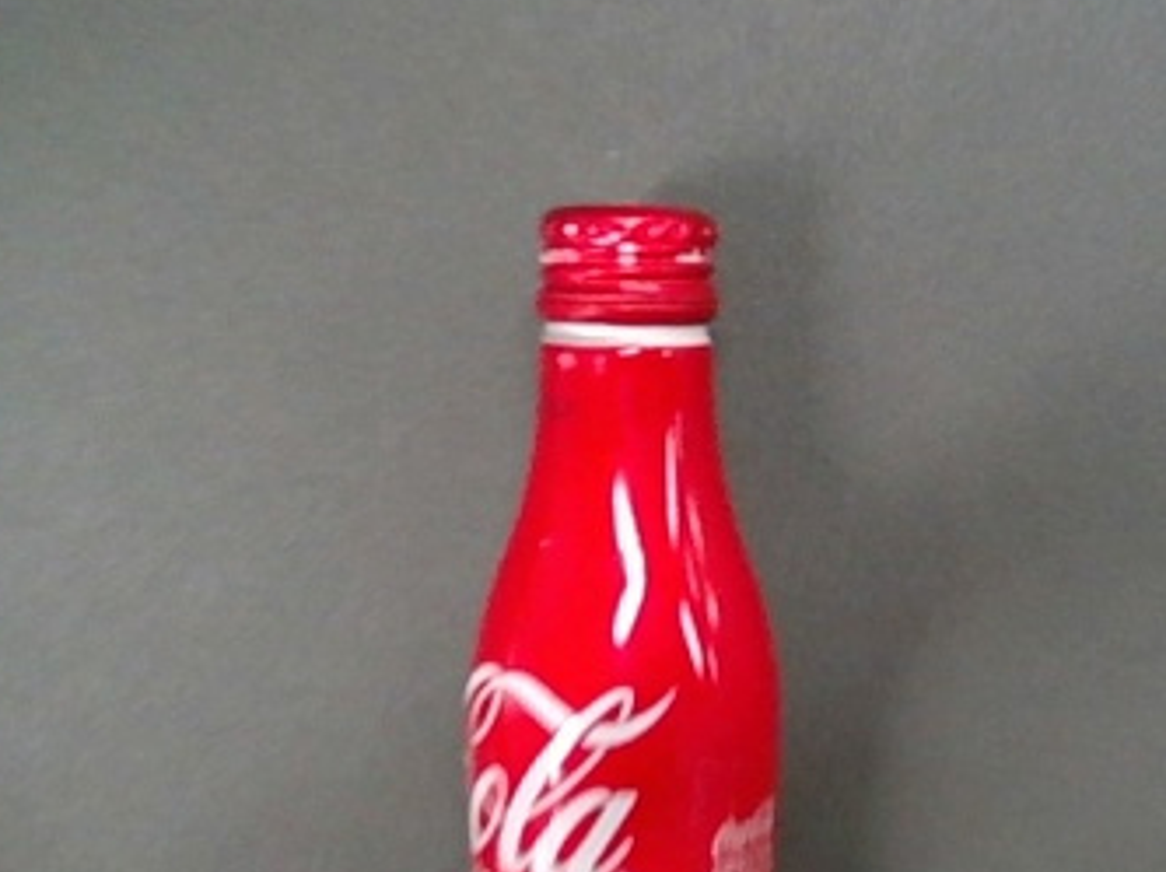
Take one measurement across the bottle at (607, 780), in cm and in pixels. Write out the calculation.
True span ~ 4.6 cm
Endpoints: (468, 785), (780, 775)
Apparent span = sqrt((780 - 468)**2 + (785 - 775)**2) = 312 px
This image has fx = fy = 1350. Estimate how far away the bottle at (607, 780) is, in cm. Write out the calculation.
Depth = focal length * true span / apparent span = 1350 * 4.6 / 312 = 19.9 cm
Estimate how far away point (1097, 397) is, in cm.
23.2
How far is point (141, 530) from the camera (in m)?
0.242
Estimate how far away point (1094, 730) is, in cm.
24.3
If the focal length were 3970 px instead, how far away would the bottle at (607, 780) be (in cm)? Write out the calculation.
Depth = focal length * true span / apparent span = 3970 * 4.6 / 312 = 58.5 cm
